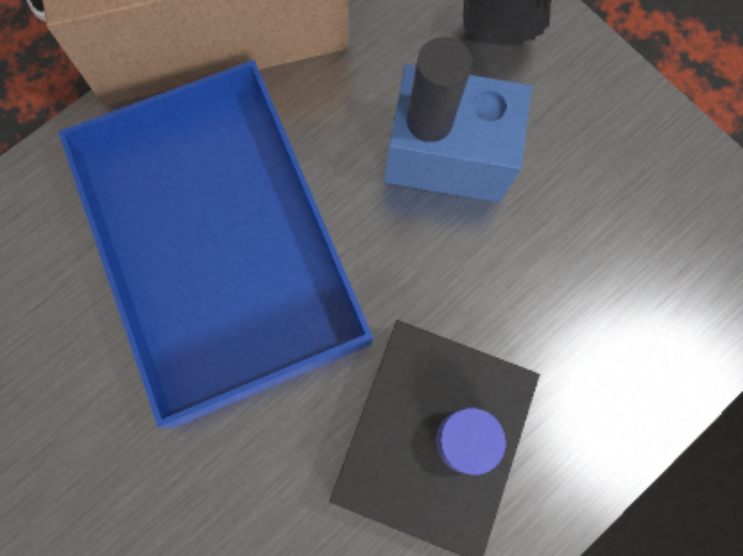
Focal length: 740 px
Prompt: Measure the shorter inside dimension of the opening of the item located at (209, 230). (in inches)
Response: 4

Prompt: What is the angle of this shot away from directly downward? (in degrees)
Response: 13

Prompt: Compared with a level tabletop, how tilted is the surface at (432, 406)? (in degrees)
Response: 0

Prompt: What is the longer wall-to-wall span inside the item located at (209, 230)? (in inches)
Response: 6

